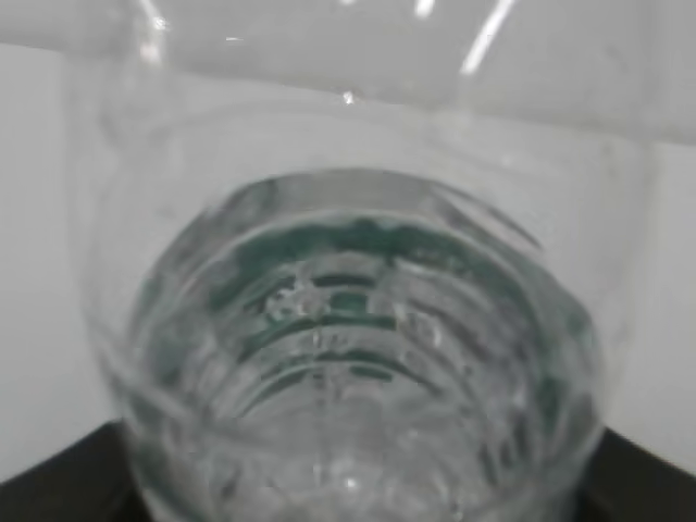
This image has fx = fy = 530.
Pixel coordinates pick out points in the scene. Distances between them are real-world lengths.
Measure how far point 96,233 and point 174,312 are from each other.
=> 6.4 cm
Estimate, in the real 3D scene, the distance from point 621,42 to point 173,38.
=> 29.6 cm
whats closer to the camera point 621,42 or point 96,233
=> point 96,233
